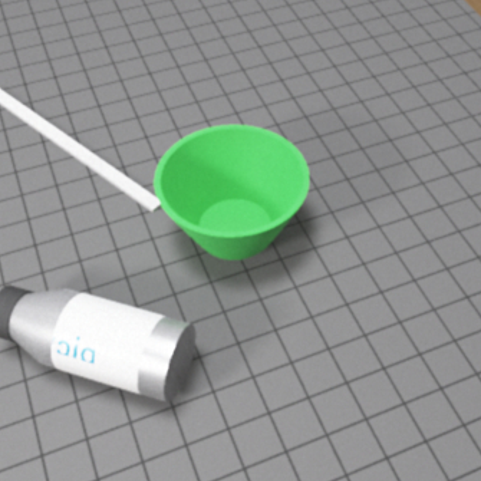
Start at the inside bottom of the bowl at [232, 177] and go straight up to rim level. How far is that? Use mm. 46
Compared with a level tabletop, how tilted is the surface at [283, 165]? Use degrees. 68
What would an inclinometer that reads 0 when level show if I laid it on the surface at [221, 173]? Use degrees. 66
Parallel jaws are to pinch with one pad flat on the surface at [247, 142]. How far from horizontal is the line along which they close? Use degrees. 22
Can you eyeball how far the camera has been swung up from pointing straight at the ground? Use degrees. 39
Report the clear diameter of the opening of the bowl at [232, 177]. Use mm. 86
